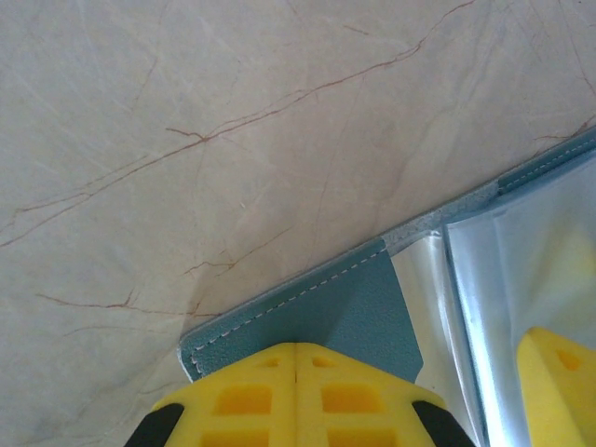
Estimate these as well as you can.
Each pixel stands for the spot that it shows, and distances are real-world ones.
From point x=578, y=317 to point x=176, y=49 it is 0.160 m.
The real-world distance between point x=518, y=269 and point x=544, y=49 is approximately 0.068 m.
Point x=578, y=317 lies at roughly 0.135 m from the camera.
Between point x=518, y=269 and point x=142, y=42, the one lying at greater depth is point x=518, y=269.
The actual distance between point x=322, y=149 and point x=142, y=42 is close to 0.044 m.
Relative to the camera, point x=176, y=49 sits at a depth of 0.073 m.
Between point x=115, y=358 and point x=544, y=49, the one that comes first in depth is point x=115, y=358.
